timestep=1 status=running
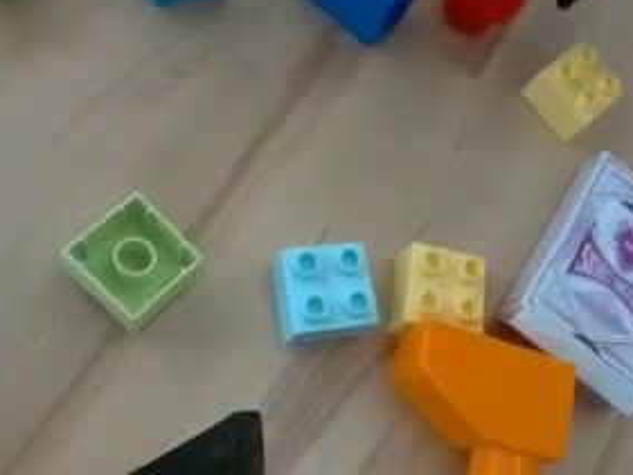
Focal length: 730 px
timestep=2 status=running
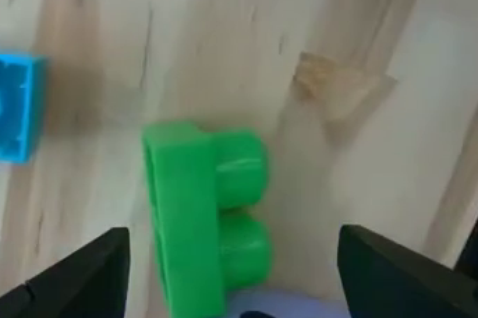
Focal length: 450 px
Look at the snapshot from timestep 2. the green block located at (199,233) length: 6.4 centimetres
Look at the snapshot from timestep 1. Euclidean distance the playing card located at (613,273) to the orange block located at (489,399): 8.9 centimetres
